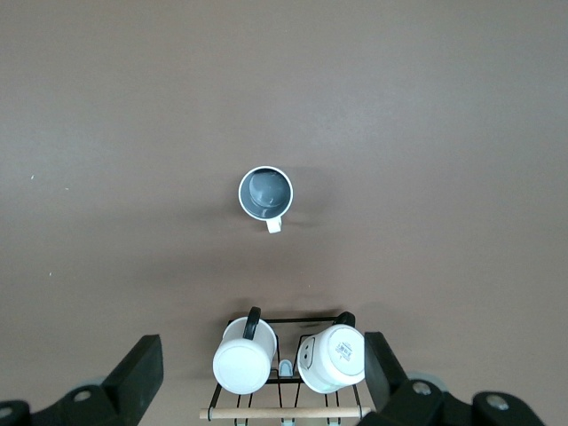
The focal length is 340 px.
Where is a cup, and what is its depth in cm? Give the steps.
Pixel: (264, 188)
Endpoints: (255, 218), (275, 168)
Apparent span = √((275 − 255)² + (218 − 168)²) = 54 px
Physical span ≈ 9.5 cm
Depth = focal length × physical span ÷ apparent span = 340 × 9.5 ÷ 54 = 59.8 cm
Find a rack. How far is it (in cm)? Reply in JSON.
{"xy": [334, 412], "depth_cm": 48.9}
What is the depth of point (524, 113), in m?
0.568
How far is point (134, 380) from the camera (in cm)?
12.2
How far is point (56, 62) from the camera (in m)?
0.581
